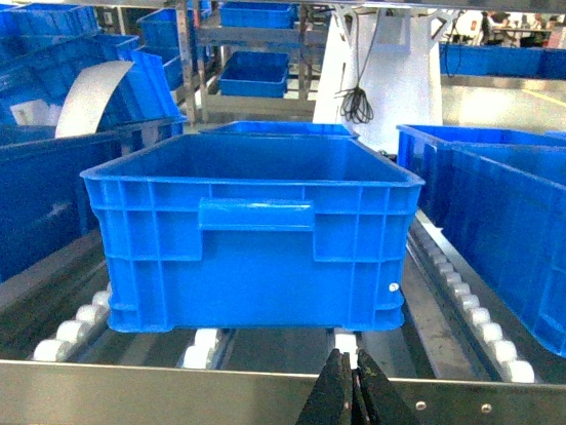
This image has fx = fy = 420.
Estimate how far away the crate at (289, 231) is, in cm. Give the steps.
Actual size ≈ 29.2 cm
Opposite edges: (102, 232), (406, 231)
Apparent size = √((406 - 102)² + (232 - 231)²) = 304 px
Distance = focal length × actual size / apparent size = 420 × 29.2 / 304 = 40.3 cm
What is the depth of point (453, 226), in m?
0.722
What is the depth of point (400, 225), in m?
0.404
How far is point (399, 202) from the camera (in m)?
0.392
